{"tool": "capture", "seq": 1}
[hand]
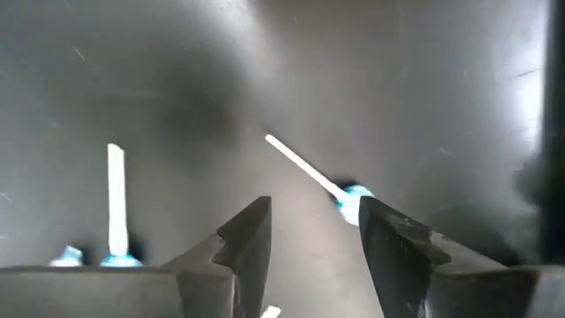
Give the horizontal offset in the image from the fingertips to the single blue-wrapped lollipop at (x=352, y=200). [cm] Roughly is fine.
Right: 3 centimetres
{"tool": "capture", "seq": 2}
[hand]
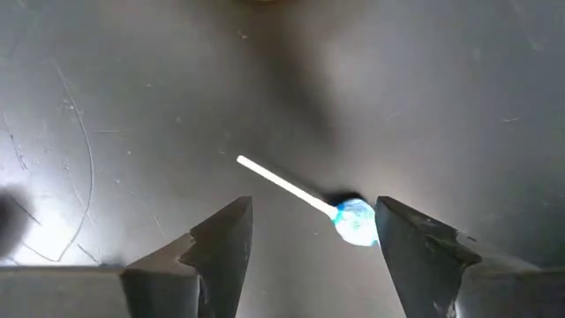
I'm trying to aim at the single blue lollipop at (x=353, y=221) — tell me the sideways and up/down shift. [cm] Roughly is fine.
Right: 2 centimetres / down: 2 centimetres
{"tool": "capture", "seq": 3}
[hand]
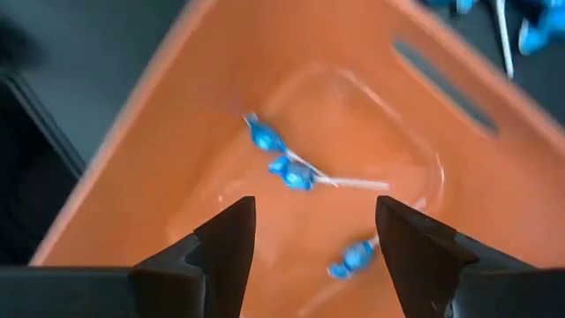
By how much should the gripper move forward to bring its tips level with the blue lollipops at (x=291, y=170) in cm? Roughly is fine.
11 centimetres
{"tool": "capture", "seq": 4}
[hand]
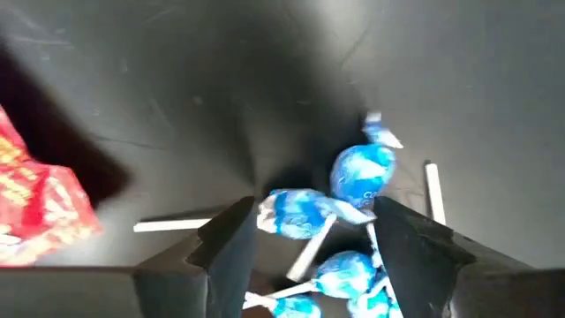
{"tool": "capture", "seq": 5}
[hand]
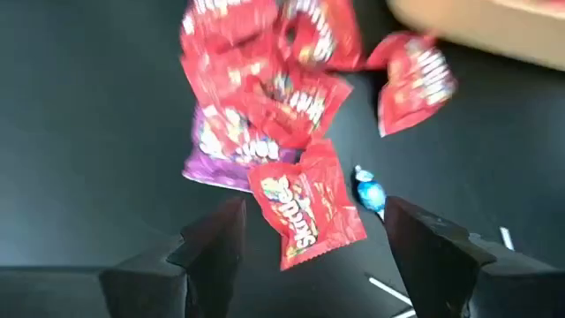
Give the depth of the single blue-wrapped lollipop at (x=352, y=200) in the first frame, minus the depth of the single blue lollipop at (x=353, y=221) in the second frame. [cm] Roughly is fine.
2 centimetres
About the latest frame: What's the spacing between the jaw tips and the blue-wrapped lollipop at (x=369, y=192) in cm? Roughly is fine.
12 centimetres
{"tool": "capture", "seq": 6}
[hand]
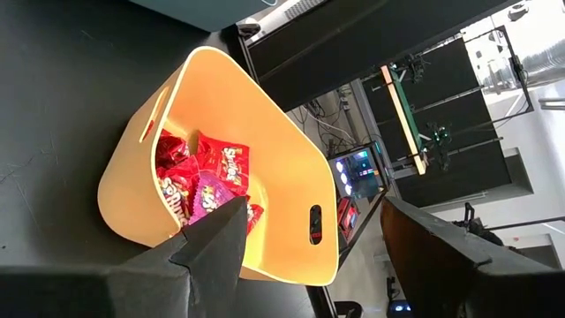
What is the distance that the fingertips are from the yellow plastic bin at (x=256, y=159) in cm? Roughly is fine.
33 centimetres
